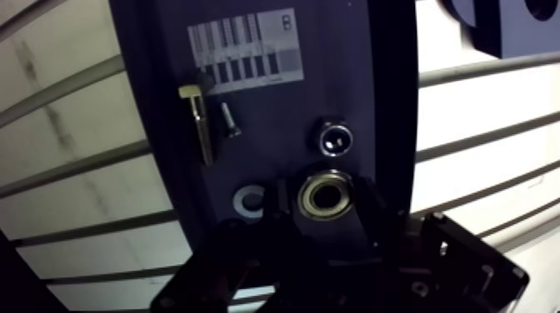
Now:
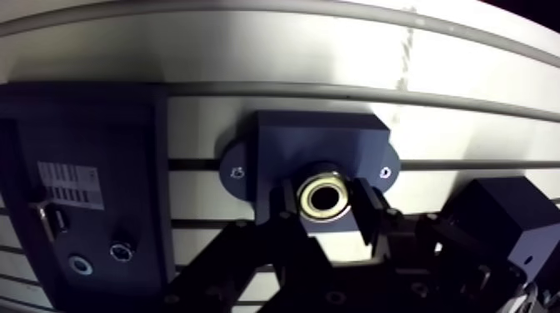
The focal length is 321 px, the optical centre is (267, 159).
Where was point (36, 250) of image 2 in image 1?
[184, 188]
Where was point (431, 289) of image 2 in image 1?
on the gripper
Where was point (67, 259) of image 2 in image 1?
[232, 196]
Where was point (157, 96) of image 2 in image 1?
out of view
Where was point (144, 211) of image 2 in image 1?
[363, 65]
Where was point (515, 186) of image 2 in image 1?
out of view
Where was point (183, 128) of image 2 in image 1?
out of view
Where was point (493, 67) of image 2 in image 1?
out of view
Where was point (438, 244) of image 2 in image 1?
on the gripper
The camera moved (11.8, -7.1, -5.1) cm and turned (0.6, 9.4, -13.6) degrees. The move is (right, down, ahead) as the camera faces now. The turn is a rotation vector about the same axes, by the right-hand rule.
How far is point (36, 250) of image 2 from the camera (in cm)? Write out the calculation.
Same point in image 1: (184, 188)
Lens distortion: too large to triangulate
Depth ≈ 20.3 cm
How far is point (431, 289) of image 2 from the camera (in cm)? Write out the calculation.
Same point in image 1: it moves with the camera, so can't triangulate
Depth ≈ 7.9 cm
